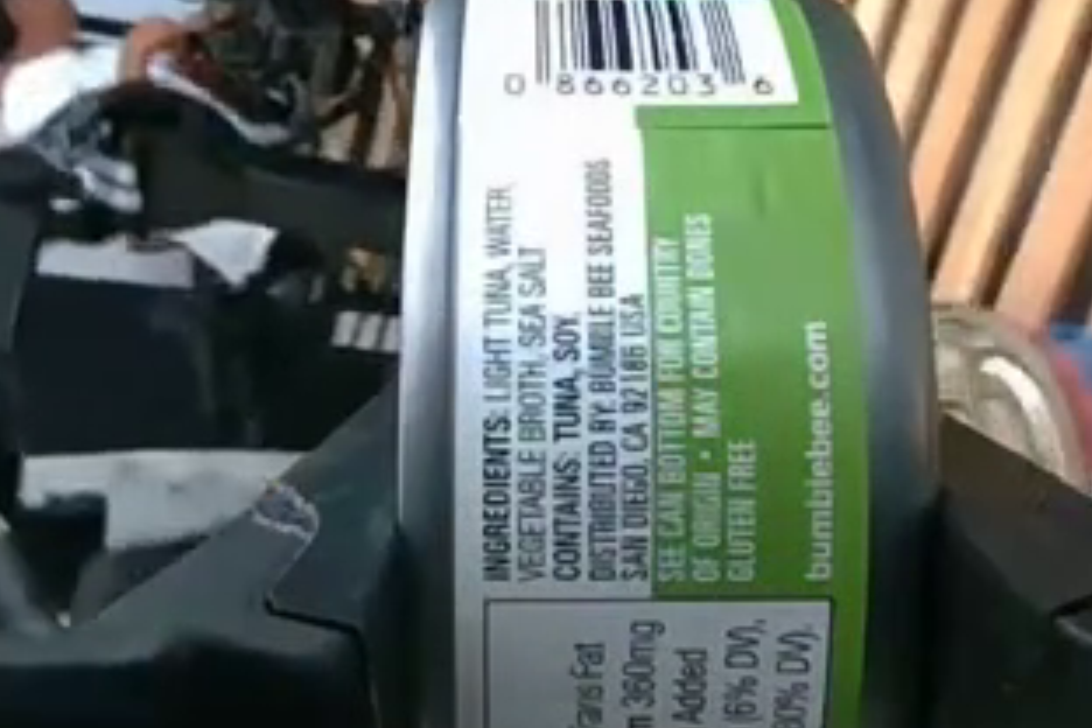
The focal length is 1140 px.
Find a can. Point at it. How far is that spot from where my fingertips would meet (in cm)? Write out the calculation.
Where the fingertips would meet: at (651, 403), depth ≈ 10.9 cm
Can: at (666, 386), depth ≈ 7.6 cm
Forward = object depth - fingertip depth = 7.6 - 10.9 = -3.3 cm
Right of the fingertips ≈ -0.2 cm
Down from the fingertips ≈ -0.7 cm
Total distance = √(forward² + right² + down²) = √((-3.3)² + (-0.2)² + (-0.7)²) = 3.4 cm
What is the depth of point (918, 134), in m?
0.358
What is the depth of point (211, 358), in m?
2.076
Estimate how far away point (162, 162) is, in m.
0.644
